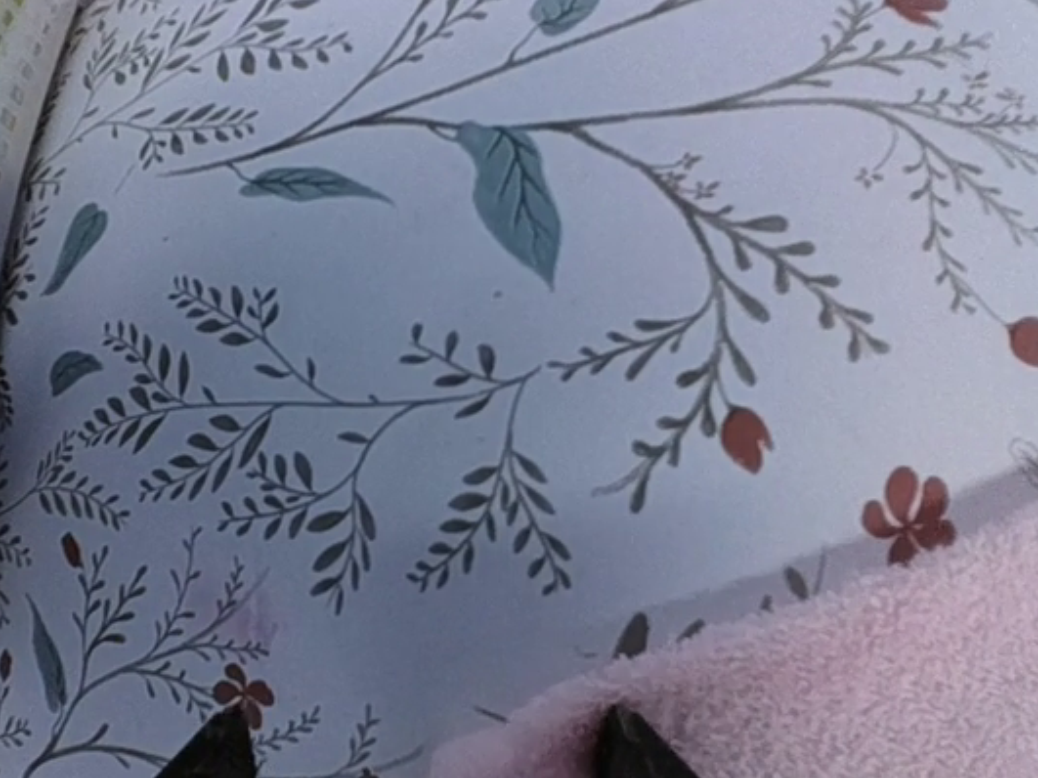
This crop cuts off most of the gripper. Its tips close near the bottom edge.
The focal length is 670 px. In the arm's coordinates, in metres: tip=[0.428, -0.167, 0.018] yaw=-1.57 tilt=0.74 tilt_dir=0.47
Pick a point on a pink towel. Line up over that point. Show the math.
Pink towel: pixel (868, 722)
Spot straight below the gripper: (458, 723)
Gap right in the image: about 0.070 m
Gap up in the image: about 0.000 m
Image right, in the arm's axes = (cos(yaw), sin(yaw)) = (cos(-1.57), sin(-1.57)) = (0.001, -1.000)
Image up, in the arm's axes = (-sin(yaw), cos(yaw)) = (1.000, 0.001)
Move = gap right * image right + gap up * image up = 0.070 * (0.001, -1.000) + 0.000 * (1.000, 0.001) = (0.000, -0.070) m
New position = tip + move = (0.428, -0.167) + (0.000, -0.070) = (0.428, -0.237) m
Length of the move = sqrt(0.000^2 + (-0.070)^2) = 0.070 m
Lined up to begin with (within 0.02 m)? 0.070 >= 0.02, so no
